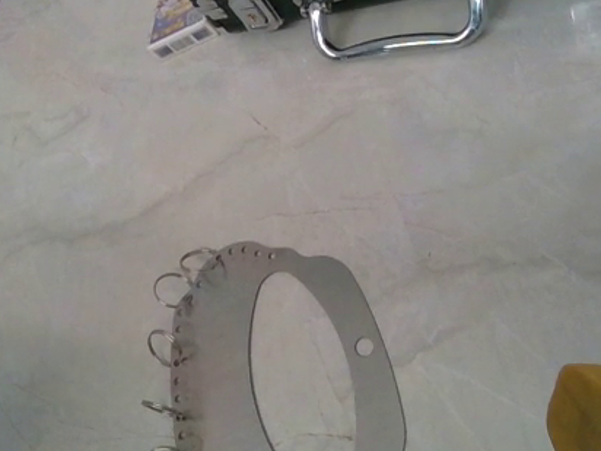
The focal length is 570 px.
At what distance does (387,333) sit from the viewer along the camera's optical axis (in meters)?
0.27

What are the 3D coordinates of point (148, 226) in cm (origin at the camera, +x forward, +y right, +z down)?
(37.8, -10.2, 0.1)

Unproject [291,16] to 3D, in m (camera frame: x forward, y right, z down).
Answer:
(0.372, -0.006, -0.138)

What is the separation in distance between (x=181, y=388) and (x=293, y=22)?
0.25 meters

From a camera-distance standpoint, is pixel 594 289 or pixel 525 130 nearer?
pixel 594 289

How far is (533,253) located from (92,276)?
27.5 cm

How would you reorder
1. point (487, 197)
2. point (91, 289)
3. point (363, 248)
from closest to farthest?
point (487, 197)
point (363, 248)
point (91, 289)

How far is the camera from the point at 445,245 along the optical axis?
271 millimetres

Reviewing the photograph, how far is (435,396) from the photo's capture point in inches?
9.70

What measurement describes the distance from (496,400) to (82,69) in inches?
17.84

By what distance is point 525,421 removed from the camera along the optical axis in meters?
0.23

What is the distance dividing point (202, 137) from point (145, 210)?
0.208 ft

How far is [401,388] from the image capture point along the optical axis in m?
0.25

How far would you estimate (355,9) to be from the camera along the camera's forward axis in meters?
0.36

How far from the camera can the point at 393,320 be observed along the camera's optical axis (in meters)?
0.27

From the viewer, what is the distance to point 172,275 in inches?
13.70

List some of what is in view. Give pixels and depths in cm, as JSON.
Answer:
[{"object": "metal handle", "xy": [404, 44], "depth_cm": 32.3}]

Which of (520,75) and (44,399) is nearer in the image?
(520,75)
